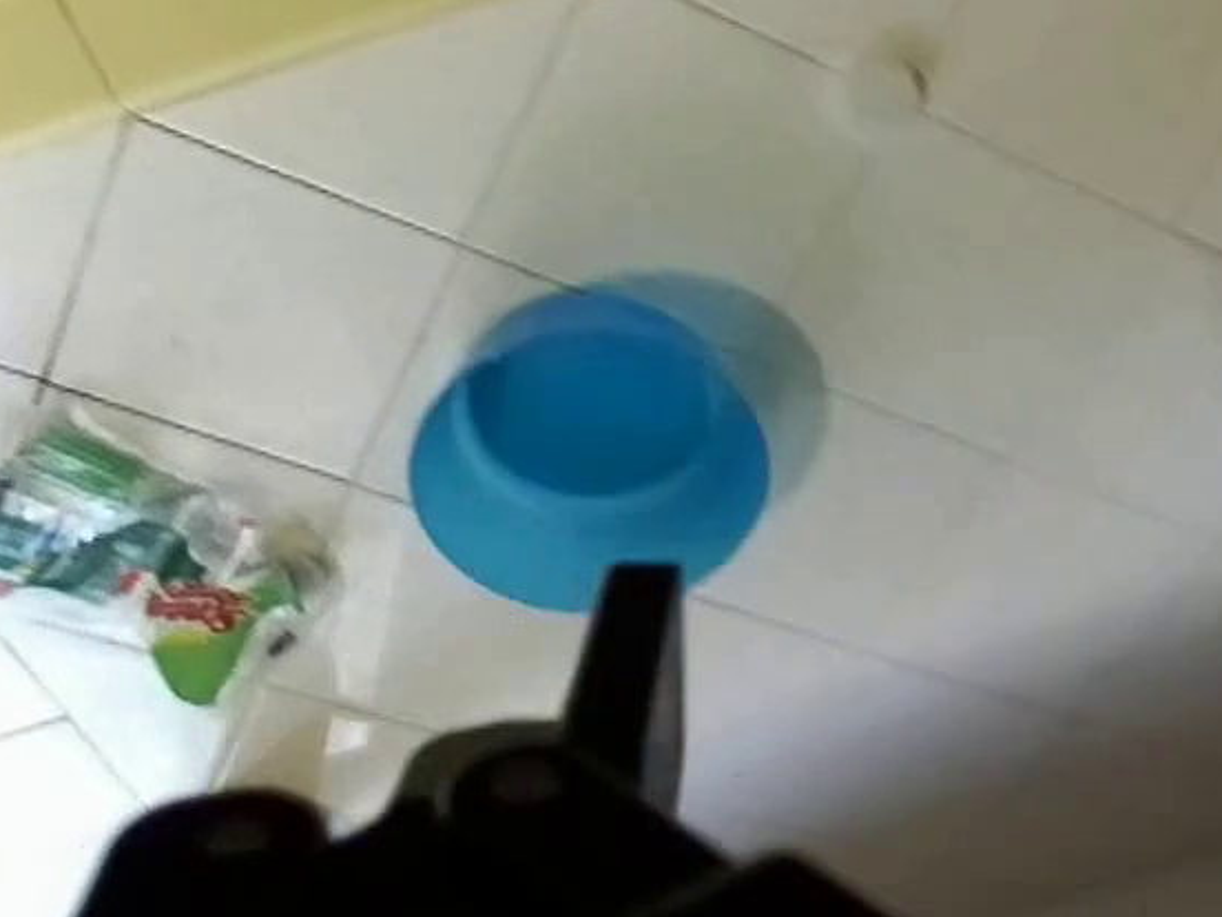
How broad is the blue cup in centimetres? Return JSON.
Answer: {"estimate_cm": 11.2}
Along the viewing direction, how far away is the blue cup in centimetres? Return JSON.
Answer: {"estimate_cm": 59.0}
